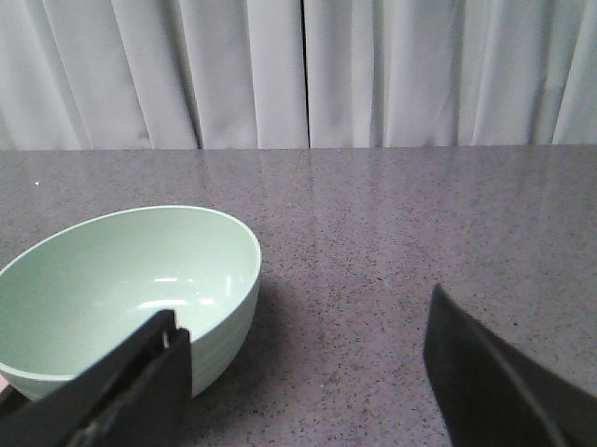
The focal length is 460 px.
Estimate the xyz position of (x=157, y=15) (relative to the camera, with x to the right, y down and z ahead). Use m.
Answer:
(-0.214, -0.305, 0.714)

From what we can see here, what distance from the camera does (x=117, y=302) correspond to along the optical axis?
1.384 feet

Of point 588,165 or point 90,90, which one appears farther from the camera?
point 90,90

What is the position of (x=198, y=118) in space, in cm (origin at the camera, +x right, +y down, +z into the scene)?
(-17.1, -16.6, 81.0)

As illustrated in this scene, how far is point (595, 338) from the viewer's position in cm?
38.3

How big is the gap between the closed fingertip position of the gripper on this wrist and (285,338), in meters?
0.299

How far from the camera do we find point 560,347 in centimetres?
37.7

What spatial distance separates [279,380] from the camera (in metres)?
0.366

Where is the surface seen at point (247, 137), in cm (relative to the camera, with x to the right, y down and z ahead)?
(-8.5, -13.4, 81.3)

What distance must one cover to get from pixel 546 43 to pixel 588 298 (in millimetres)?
416

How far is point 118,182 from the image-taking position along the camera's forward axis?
721mm

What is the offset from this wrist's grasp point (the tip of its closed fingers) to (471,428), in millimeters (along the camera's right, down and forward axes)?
(31, 10, -27)

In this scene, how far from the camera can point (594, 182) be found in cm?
62.2

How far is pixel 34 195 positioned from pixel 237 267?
460 mm

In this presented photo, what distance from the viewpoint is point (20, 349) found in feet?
1.099

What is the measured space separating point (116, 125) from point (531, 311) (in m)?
0.710

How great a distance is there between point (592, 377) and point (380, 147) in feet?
1.641

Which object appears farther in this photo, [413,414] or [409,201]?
[409,201]

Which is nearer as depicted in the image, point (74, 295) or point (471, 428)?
point (471, 428)

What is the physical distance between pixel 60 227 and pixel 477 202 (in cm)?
54.4

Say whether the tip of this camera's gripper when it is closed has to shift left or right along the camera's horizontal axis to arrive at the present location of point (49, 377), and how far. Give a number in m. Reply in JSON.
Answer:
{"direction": "left", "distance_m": 0.140}

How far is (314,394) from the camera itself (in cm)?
35.3

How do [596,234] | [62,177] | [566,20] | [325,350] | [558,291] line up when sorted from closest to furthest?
[325,350]
[558,291]
[596,234]
[566,20]
[62,177]

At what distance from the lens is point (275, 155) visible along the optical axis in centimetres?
77.7

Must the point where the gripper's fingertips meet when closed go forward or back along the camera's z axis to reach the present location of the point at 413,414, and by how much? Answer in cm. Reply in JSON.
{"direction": "forward", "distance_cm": 21.6}

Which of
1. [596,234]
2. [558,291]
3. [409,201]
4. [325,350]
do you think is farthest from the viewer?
[409,201]

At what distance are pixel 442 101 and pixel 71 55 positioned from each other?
1.984 ft
